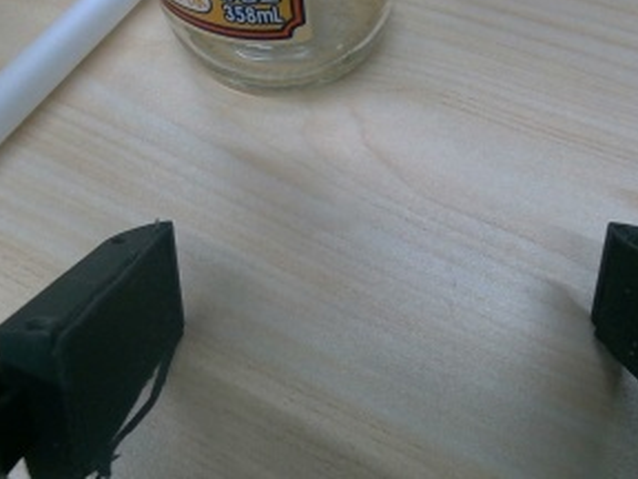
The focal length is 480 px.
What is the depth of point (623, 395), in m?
0.093
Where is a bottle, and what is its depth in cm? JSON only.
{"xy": [275, 9], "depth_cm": 10.1}
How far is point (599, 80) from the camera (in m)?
0.131
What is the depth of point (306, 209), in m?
0.112
